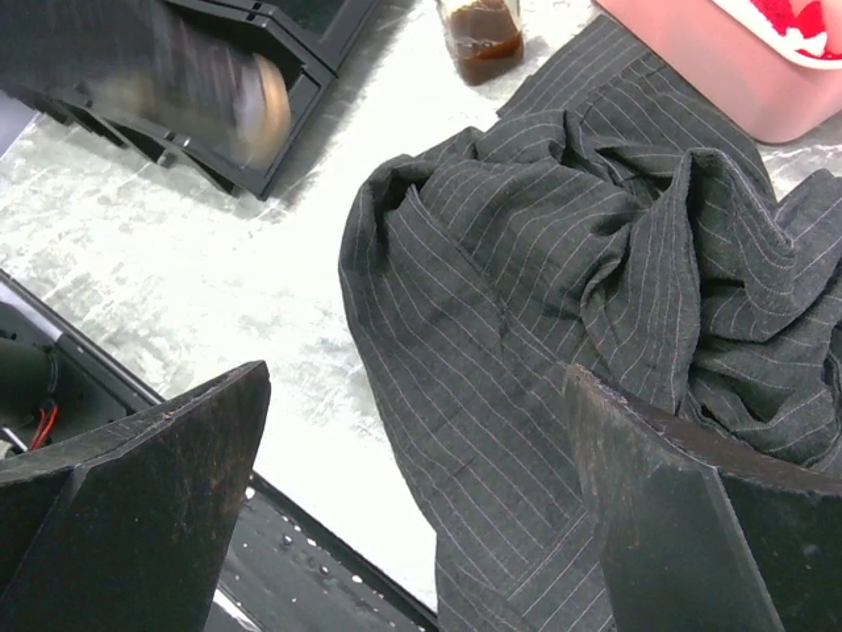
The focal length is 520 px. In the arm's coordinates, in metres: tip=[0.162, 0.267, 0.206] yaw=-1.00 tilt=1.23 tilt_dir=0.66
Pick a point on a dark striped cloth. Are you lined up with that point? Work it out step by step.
Dark striped cloth: pixel (609, 233)
Where the gripper would land if lowered straight down: (495, 435)
Offset right in the picture ~ 0.072 m
Offset up in the picture ~ 0.111 m
Picture right, in the arm's axes = (cos(yaw), sin(yaw)) = (cos(-1.00), sin(-1.00)) = (0.540, -0.841)
Picture up, in the arm's axes = (-sin(yaw), cos(yaw)) = (0.841, 0.540)
Move = offset right * picture right + offset up * picture up = 0.072 * (0.540, -0.841) + 0.111 * (0.841, 0.540) = (0.132, -0.001) m
New position = tip + move = (0.162, 0.267) + (0.132, -0.001) = (0.294, 0.266) m
Length of the move = sqrt(0.132**2 + (-0.001)**2) = 0.132 m
Lined up (within 0.02 m)? 0.132 >= 0.02, so no
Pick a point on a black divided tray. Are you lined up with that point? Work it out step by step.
Black divided tray: pixel (258, 26)
Where the gripper would land if lowered straight down: (495, 435)
Offset right in the picture ~ -0.161 m
Offset up in the picture ~ 0.302 m
Picture right, in the arm's axes = (cos(yaw), sin(yaw)) = (cos(-1.00), sin(-1.00)) = (0.540, -0.841)
Picture up, in the arm's axes = (-sin(yaw), cos(yaw)) = (0.841, 0.540)
Move = offset right * picture right + offset up * picture up = -0.161 * (0.540, -0.841) + 0.302 * (0.841, 0.540) = (0.167, 0.298) m
New position = tip + move = (0.162, 0.267) + (0.167, 0.298) = (0.329, 0.565) m
Length of the move = sqrt(0.167**2 + 0.298**2) = 0.342 m
Lined up (within 0.02 m)? 0.342 >= 0.02, so no
